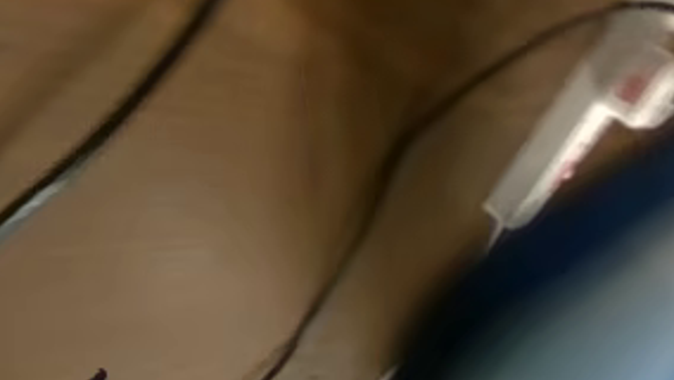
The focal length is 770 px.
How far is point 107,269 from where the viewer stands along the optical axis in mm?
269

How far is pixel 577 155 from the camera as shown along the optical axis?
49.0 centimetres

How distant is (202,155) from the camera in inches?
10.44

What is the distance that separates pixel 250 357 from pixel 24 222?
187mm

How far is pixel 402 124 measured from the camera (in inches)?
13.74

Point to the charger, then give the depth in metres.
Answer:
(48, 181), 0.225 metres

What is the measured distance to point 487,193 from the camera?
19.48 inches

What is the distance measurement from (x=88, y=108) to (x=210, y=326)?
0.150 meters

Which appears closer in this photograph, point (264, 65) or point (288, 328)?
point (264, 65)

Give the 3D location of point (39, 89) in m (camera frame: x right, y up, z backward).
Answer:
(-0.072, 0.025, -0.203)

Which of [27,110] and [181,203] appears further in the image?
[181,203]

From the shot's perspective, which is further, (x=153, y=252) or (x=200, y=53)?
(x=153, y=252)

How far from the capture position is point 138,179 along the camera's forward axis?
0.250 meters

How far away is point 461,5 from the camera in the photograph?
1.049 ft

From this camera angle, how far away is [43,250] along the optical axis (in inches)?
9.50

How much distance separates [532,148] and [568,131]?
0.086 ft

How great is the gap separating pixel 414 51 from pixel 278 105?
0.072m

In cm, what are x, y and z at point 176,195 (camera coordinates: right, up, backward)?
(-5.2, -0.2, -26.8)
